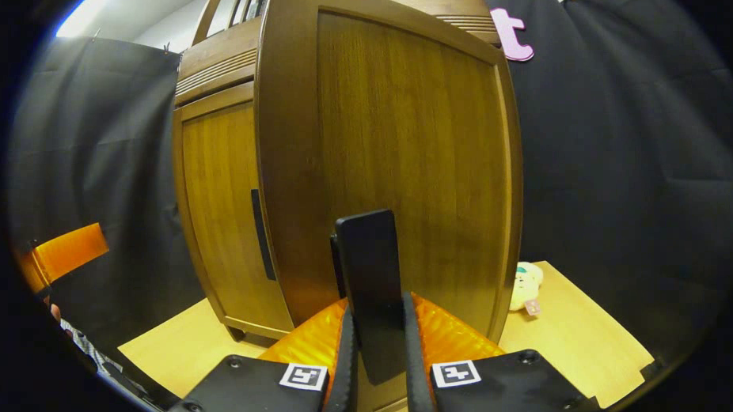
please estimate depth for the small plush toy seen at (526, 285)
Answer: 56cm
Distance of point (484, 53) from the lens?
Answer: 20cm
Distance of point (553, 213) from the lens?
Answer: 75cm
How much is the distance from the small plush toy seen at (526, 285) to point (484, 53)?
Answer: 64cm
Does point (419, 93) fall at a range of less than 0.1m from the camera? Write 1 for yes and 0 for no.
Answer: 0
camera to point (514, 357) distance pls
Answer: 6cm
